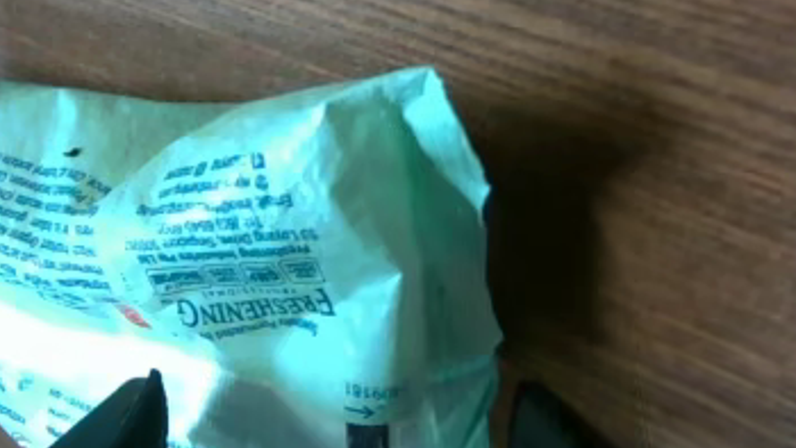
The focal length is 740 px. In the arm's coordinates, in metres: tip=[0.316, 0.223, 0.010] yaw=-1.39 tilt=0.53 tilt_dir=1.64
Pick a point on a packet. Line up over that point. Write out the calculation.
Packet: at (230, 246)
Where the gripper would land: (334, 415)
Gap right in the image ≈ -0.008 m
Gap up in the image ≈ 0.027 m
Image right, in the arm's axes = (cos(yaw), sin(yaw)) = (cos(-1.39), sin(-1.39)) = (0.180, -0.984)
Image up, in the arm's axes = (-sin(yaw), cos(yaw)) = (0.984, 0.180)
Move = gap right · image right + gap up · image up = -0.008 · (0.180, -0.984) + 0.027 · (0.984, 0.180) = (0.025, 0.013) m
New position = tip + move = (0.316, 0.223) + (0.025, 0.013) = (0.341, 0.236) m
Length of the move = √(0.025² + 0.013²) = 0.028 m
Lined up already (within 0.02 m)? 0.028 ≥ 0.02, so no
